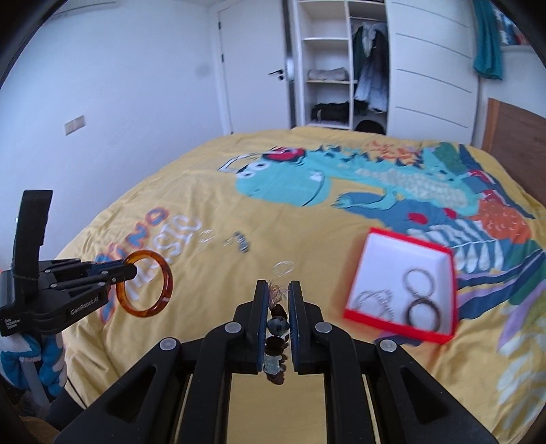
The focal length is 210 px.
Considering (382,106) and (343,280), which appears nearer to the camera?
(343,280)

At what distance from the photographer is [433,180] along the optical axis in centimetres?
62.4

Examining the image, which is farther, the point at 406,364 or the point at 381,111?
the point at 381,111

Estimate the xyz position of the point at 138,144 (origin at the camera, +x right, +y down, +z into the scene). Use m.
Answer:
(-1.163, -0.739, 1.365)

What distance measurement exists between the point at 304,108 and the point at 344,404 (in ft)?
5.55

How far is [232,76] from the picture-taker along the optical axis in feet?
6.01

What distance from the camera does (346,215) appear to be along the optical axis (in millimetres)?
507

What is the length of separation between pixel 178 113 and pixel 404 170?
6.497ft

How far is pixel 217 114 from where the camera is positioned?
2.16m

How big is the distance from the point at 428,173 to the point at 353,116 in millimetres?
946

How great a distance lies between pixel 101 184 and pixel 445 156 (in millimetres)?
2190

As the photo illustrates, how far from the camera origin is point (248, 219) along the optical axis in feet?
1.73

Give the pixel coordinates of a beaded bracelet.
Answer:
(277,325)

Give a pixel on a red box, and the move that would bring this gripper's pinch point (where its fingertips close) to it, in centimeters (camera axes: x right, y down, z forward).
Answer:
[397,326], offset (17.9, 10.5, 13.0)

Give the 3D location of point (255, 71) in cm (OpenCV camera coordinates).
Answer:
(-22.9, -163.8, 167.0)

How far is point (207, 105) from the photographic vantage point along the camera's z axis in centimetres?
195.8

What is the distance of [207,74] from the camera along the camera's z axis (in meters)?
1.78

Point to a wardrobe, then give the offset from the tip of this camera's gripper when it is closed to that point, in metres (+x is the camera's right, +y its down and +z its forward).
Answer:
[327,65], offset (0.459, -1.602, 1.333)

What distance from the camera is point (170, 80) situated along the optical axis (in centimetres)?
140.6

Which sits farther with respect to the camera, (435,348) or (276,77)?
(276,77)
